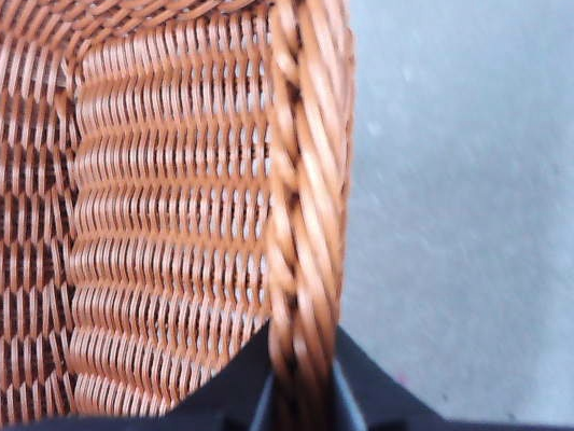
(1) Give the depth of the point at <32, 219> relative to the camera.
Solution: ~22.8 cm
(2) Tell me the distance from the viewpoint to the wicker basket located at <304, 168>.
Solution: ~9.3 cm
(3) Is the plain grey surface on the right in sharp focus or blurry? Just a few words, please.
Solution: Blurry, out of focus
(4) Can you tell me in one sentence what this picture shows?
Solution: It shows a close-up of an orange-brown wicker basket with a braided rim, beside a plain grey surface, with dark gripper parts at the bottom edge.
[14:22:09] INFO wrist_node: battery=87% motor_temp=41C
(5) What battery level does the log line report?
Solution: The log line reports a battery level of 87%.
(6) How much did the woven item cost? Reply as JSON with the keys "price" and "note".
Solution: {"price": null, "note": "The photo can't tell what it cost."}
